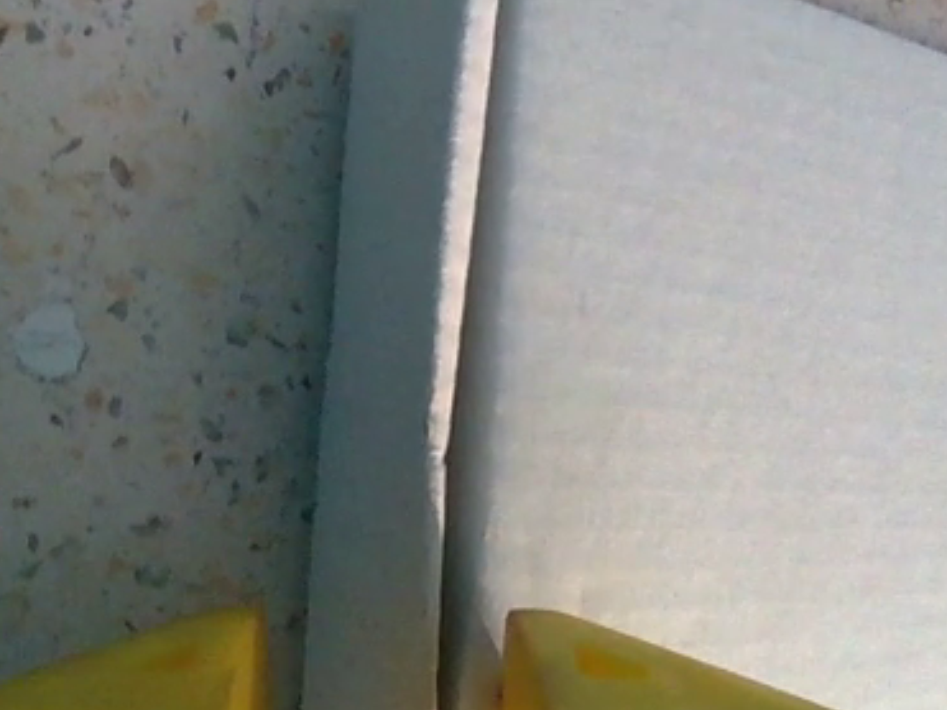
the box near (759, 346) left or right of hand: Right
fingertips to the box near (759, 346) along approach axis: 31 mm
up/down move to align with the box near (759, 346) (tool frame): Up: 17 mm
